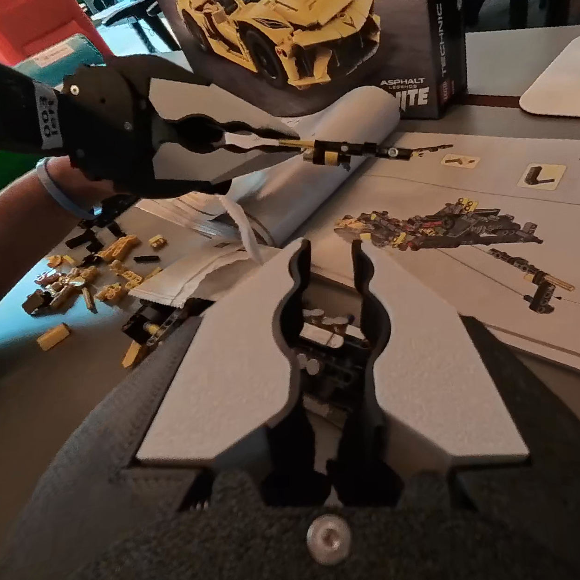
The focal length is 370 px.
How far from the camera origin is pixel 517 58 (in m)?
0.375

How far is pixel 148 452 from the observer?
0.069 meters

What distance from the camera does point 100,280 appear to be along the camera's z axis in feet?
1.336

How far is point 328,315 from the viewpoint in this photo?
0.823ft

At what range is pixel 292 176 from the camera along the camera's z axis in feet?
1.024

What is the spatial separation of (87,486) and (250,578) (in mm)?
32

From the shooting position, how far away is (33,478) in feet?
0.874

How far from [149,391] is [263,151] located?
19.7 cm

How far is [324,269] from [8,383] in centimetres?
28.4

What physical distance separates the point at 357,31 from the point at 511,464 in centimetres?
40.1

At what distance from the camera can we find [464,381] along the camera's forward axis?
7.3 cm

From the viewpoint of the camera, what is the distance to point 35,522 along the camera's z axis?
0.061 meters

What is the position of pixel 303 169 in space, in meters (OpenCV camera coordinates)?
(0.016, -0.103, 0.313)

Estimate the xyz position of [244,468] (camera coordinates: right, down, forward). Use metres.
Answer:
(-0.007, 0.032, 0.069)

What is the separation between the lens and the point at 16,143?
8.74 inches

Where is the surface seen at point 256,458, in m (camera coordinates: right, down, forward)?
(-0.005, 0.031, 0.070)
